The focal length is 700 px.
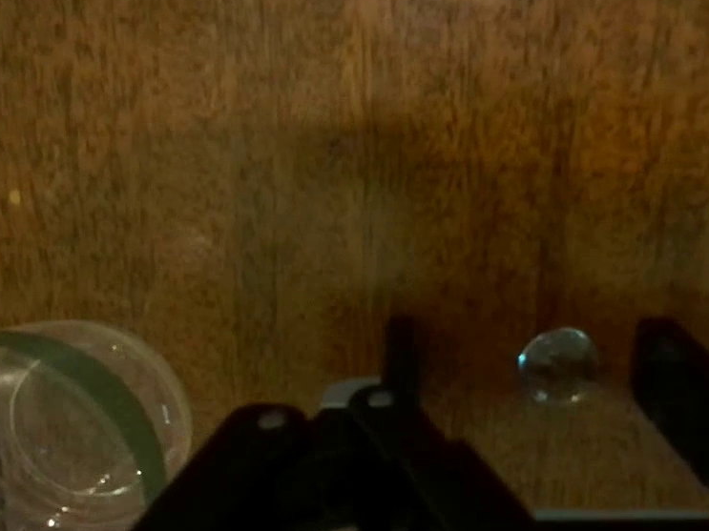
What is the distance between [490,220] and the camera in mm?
162

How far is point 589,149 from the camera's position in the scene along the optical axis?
0.514ft

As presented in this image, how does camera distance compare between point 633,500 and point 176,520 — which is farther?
point 633,500

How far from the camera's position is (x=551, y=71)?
155 millimetres

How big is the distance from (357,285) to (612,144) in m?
0.068

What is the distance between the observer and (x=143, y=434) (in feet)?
0.469

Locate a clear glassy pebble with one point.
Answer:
(557,364)

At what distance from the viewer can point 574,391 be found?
16.7 cm

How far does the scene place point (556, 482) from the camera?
0.171 m

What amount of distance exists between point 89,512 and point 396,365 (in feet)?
0.328

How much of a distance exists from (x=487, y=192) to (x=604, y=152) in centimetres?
2.8

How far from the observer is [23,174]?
0.175 meters

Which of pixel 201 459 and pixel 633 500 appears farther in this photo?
pixel 633 500

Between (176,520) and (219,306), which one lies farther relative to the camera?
(219,306)

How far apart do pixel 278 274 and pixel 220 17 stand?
0.061 meters

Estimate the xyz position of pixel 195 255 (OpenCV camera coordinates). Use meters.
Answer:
(-0.038, -0.002, 0.173)

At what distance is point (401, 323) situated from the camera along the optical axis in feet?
0.522

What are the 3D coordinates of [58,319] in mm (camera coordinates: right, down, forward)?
(-72, 13, 177)

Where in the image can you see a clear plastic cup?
(74, 432)
